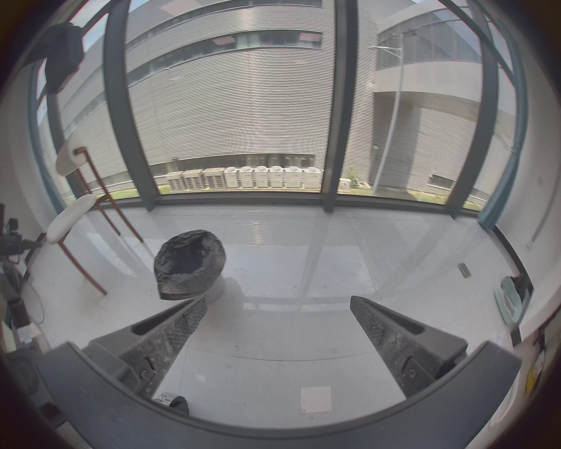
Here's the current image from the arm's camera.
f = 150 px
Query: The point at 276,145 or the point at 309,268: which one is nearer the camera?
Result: point at 309,268
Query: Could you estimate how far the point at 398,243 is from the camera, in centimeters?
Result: 80
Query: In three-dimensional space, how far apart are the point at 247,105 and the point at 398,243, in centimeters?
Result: 126
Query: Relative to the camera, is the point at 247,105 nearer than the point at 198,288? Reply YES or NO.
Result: NO
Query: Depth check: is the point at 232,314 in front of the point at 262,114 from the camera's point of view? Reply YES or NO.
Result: YES
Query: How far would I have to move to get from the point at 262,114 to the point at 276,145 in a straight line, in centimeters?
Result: 21
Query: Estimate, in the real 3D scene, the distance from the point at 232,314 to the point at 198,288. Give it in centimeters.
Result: 21
